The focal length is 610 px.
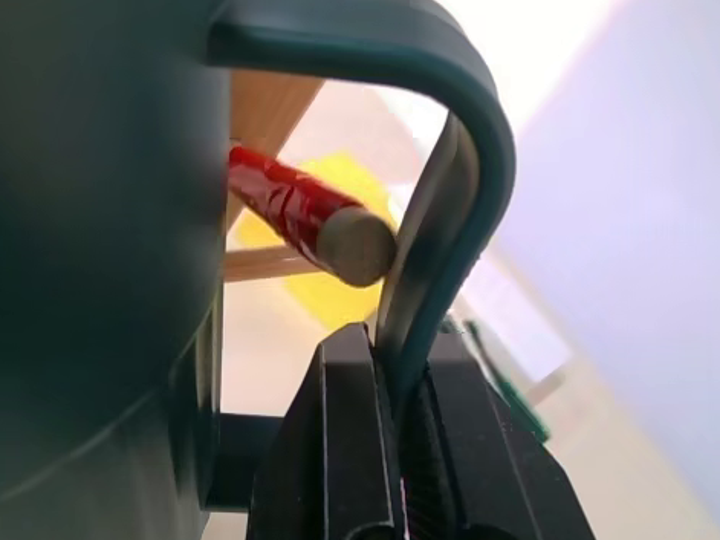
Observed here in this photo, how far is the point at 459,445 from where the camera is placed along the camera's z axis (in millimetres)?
66

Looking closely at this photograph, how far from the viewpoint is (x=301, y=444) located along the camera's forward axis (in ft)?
0.216

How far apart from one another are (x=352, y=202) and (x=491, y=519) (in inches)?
1.87

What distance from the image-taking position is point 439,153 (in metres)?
0.071

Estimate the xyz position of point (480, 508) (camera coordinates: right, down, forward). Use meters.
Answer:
(0.012, 0.024, 0.060)

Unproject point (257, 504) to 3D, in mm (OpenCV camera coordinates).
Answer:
(-11, 24, 60)

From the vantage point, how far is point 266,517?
0.059 m

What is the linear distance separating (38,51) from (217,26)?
17 millimetres

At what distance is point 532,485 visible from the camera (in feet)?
0.206

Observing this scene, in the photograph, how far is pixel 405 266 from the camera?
0.248 ft

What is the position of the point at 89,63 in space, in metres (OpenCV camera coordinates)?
(-0.024, -0.018, 0.052)

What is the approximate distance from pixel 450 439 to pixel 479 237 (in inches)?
0.87

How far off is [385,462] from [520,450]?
1.5 centimetres

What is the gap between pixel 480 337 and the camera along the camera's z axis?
1.368 feet

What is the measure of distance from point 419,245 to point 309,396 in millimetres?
22

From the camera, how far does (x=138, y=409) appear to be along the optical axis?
69 mm

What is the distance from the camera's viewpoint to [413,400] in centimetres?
7.4
